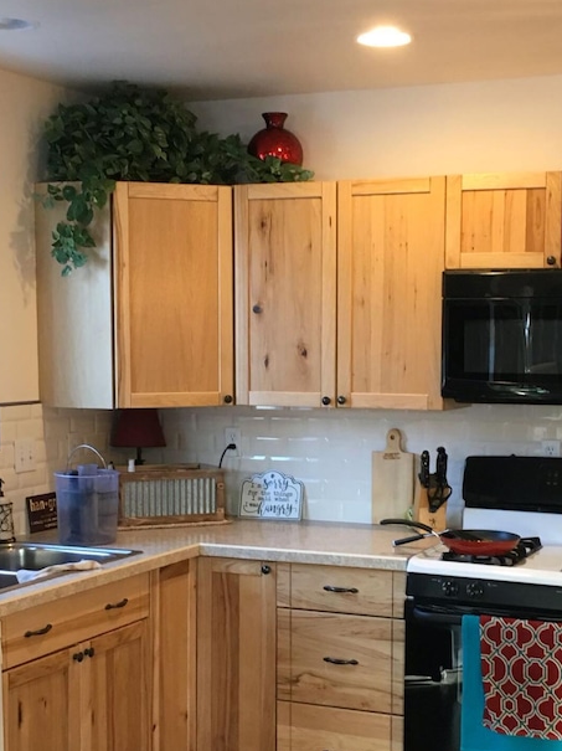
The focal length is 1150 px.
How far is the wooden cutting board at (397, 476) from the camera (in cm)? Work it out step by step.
Edges: (394, 428), (394, 518)
True span ≈ 33.1 cm
Span in the image = 518 - 428 = 90 px
Distance from the camera = focal length · true span / span in the image = 1150 · 33.1 / 90 = 422.9 cm
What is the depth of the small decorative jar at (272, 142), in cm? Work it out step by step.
Edges: (247, 150), (303, 150)
True span ≈ 20.0 cm
Span in the image = 303 - 247 = 56 px
Distance from the camera = focal length · true span / span in the image = 1150 · 20.0 / 56 = 410.7 cm
